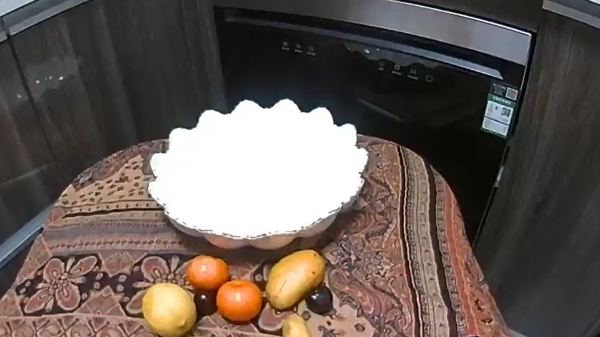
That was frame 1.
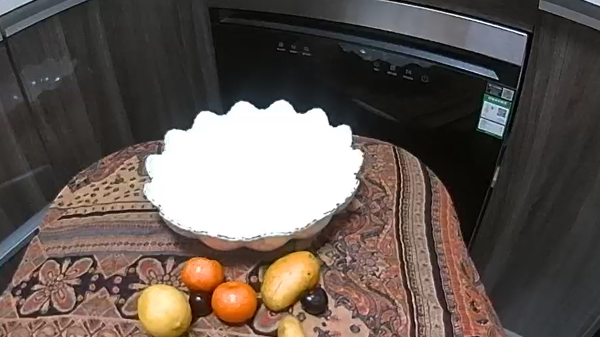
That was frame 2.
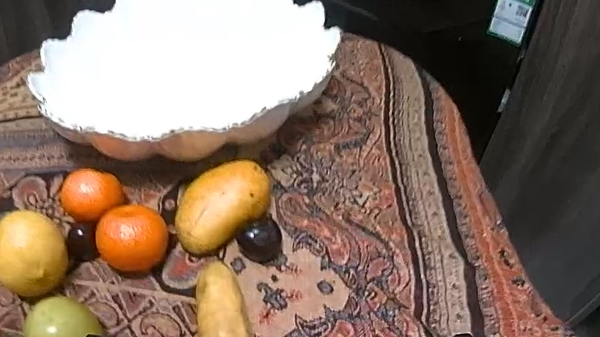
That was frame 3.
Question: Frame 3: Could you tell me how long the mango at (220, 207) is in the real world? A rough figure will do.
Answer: 74 mm

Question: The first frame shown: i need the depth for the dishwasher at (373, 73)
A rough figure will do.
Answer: 651 mm

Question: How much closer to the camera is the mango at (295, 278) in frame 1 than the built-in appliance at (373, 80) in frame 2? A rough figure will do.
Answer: 219 mm

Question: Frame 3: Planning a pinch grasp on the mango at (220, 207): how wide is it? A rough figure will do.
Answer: 48 mm

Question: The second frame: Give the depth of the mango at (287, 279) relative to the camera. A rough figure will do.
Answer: 434 mm

